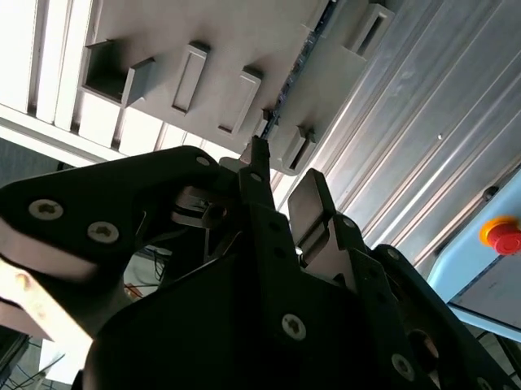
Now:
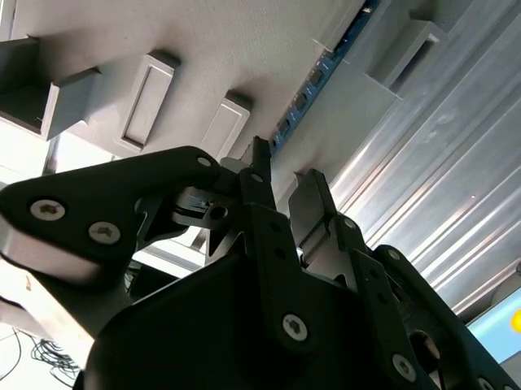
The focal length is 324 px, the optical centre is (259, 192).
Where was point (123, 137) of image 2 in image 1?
[172, 106]
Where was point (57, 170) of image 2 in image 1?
[122, 137]
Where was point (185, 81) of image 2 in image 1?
[214, 62]
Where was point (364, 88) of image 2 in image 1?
[342, 56]
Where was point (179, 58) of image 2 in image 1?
[209, 46]
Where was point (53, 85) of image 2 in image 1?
[130, 69]
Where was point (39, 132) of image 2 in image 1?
[120, 102]
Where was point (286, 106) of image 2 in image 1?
[287, 75]
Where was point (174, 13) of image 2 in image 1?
[204, 14]
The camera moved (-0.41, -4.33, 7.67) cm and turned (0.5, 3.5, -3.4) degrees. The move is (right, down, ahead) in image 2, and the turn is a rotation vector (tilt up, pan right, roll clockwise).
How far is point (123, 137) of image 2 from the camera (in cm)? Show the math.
In image 1: (172, 106)
Lens distortion: small
Corrected for the turn = (172, 106) rotated by (-0.5, -3.5, 3.4) degrees = (156, 102)
Shift in y = 102 − 137 = -35 px
Pixels from centre = 102 − 192 = -90 px
Depth = (focal length × move down − pixels from centre × move ahead) ÷ shift = (324 × (-4.33) − (-90) × 7.67) ÷ (-35) = (-1402.92 − (-690.3)) ÷ (-35) = -712.62 ÷ (-35) = 20.4 cm
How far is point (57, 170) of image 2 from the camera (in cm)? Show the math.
In image 1: (122, 137)
Lens distortion: small
Corrected for the turn = (122, 137) rotated by (-0.5, -3.5, 3.4) degrees = (102, 130)
Shift in x = 102 − 57 = 45 px
Pixels from centre = 102 − 259 = -157 px
Depth = (focal length × move right − pixels from centre × move ahead) ÷ shift = (324 × (-0.41) − (-157) × 7.67) ÷ 45 = (-132.84 − (-1204.19)) ÷ 45 = 1071.35 ÷ 45 = 23.8 cm
